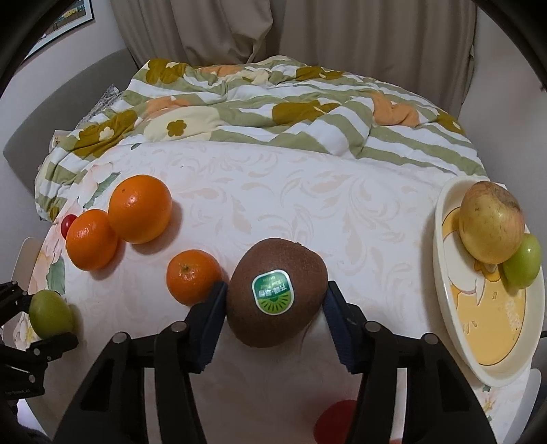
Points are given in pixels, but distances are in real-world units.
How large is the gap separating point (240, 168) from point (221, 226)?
0.066 meters

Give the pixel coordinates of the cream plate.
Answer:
[444, 273]

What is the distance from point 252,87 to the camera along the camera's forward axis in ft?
2.036

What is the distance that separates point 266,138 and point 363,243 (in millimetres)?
447

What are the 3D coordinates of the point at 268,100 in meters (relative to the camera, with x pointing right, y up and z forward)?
(-0.016, 0.421, 0.572)

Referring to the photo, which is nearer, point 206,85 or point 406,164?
point 406,164

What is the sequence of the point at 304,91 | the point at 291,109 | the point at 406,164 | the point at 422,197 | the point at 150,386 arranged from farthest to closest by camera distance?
the point at 304,91 > the point at 291,109 > the point at 406,164 > the point at 422,197 > the point at 150,386

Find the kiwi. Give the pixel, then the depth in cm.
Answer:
(276,292), 9.2 cm

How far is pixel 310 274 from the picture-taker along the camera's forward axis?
10.0cm

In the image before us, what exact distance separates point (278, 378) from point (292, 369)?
0.010 metres

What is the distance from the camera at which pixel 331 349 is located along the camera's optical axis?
11.2 centimetres

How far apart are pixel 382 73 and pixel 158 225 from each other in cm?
133.1

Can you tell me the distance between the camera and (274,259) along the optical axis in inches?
4.02

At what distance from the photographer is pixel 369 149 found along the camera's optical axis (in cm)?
48.6

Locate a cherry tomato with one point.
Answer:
(69, 221)

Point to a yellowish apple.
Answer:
(490, 222)

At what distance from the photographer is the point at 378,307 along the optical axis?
123 millimetres

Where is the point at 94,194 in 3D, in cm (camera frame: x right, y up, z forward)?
(-24.2, 5.2, 20.3)

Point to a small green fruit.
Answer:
(523,261)

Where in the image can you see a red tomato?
[336,422]

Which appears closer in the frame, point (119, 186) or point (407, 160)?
point (119, 186)

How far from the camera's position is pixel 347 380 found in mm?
101

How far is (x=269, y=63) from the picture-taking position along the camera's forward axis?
2.636 feet
